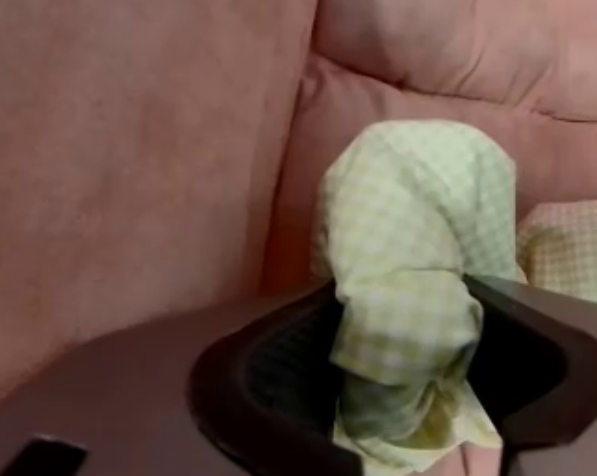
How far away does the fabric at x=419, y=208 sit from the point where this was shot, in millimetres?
88
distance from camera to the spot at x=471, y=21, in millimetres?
147
